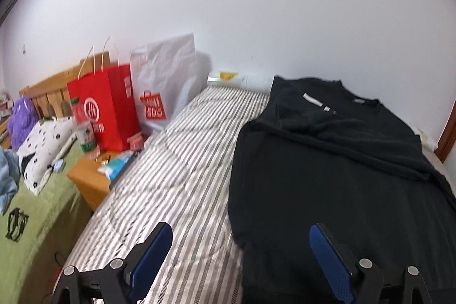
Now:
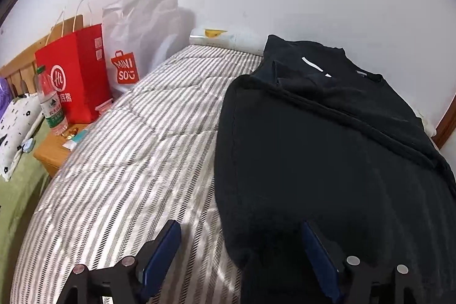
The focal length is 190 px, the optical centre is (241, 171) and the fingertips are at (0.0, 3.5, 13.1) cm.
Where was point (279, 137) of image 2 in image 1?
[276, 169]
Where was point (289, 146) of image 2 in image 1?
[283, 175]
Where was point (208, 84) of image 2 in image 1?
[225, 126]
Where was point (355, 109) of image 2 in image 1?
[345, 139]
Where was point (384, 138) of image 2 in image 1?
[373, 162]
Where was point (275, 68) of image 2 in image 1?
[277, 111]
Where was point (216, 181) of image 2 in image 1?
[231, 199]
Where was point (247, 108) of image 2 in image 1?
[254, 147]
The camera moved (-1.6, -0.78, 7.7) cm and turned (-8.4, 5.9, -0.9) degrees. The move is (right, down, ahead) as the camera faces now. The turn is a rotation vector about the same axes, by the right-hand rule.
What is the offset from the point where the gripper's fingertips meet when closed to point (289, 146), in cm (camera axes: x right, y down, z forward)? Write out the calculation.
Same point in image 1: (283, 175)
Lens distortion: small
With the camera's turn undone = (283, 175) rotated by (8.4, -5.9, 0.9) degrees = (263, 148)
Shift in x = 263 − 289 = -26 px
Pixels from centre = 263 − 241 = 22 px
Depth = (focal length × move right − pixels from centre × move ahead) ÷ shift = (190 × (-1.6) − 22 × 7.7) ÷ (-26) = (-304 − 169.4) ÷ (-26) = -473.4 ÷ (-26) = 18.2 cm
Right of the camera = (x − centre x) × depth ÷ focal length = (289 − 241) × 18.2 ÷ 190 = 4.6 cm
Down from the camera = (y − centre y) × depth ÷ focal length = (146 − 171) × 18.2 ÷ 190 = -2.4 cm
From the fingertips = (right, down, depth) − fingertips = (4.6, -2.4, 18.2) − (0.0, 3.5, 13.1) = (4.6, -5.9, 5.1) cm
Between the fingers? no
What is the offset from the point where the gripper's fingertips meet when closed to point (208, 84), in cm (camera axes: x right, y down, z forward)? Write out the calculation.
Same point in image 1: (225, 126)
Lens distortion: too large to triangulate
Depth by eye ≈ 26.2 cm
Right of the camera ≈ -5.0 cm
Down from the camera ≈ -13.2 cm
From the fingertips = (right, down, depth) − fingertips = (-5.0, -13.2, 26.2) − (0.0, 3.5, 13.1) = (-5.0, -16.7, 13.1) cm
Between the fingers? no
